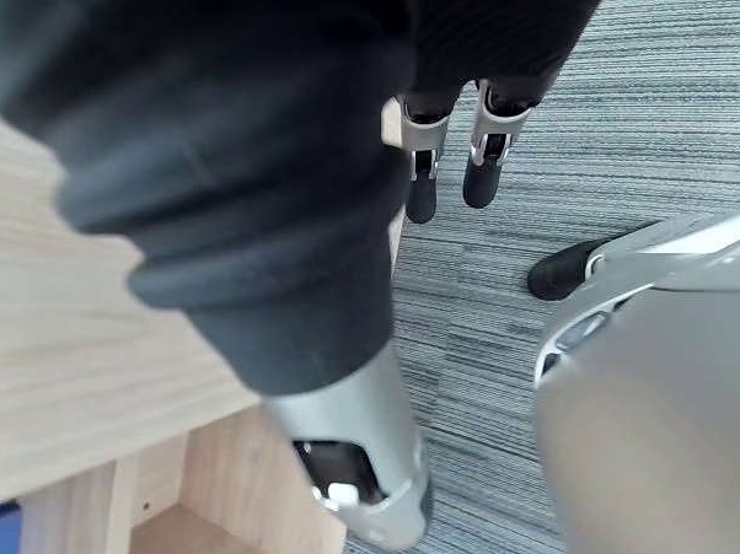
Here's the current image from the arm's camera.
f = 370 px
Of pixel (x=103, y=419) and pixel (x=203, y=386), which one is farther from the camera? Pixel (x=203, y=386) is further away.
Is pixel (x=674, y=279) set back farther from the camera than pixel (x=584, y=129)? No
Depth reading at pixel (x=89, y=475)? Depth: 25.6 cm.
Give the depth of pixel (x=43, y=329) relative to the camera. Roughly 17.1 cm.
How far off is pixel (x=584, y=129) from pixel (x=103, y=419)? Close to 65.6 cm.
